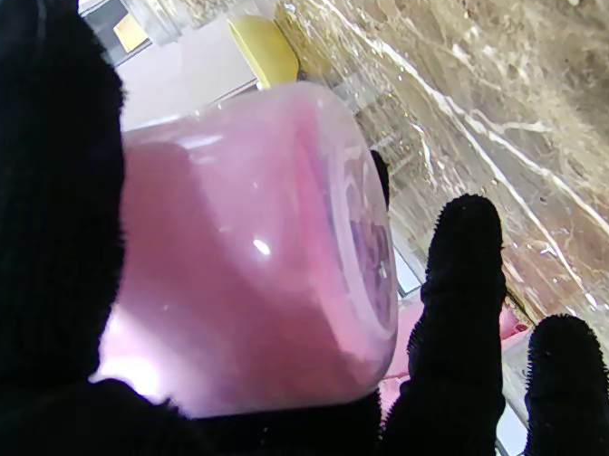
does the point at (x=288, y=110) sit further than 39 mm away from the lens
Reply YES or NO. YES
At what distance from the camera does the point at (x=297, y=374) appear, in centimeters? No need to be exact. 9 cm
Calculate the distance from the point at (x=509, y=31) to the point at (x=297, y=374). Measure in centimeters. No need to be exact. 11 cm
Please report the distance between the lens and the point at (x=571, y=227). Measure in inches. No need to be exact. 7 in
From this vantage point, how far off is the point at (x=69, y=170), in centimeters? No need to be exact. 6 cm
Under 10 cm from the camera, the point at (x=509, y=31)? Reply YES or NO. NO
